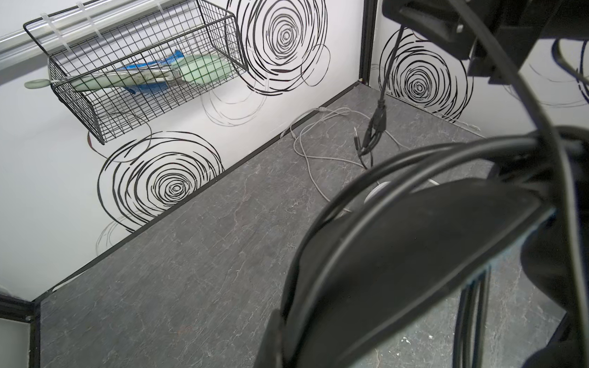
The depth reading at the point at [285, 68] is 0.696 metres.
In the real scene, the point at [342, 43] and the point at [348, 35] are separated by 0.033 metres, point to point.
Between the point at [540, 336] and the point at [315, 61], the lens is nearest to the point at [540, 336].
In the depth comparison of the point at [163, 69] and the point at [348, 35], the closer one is the point at [163, 69].
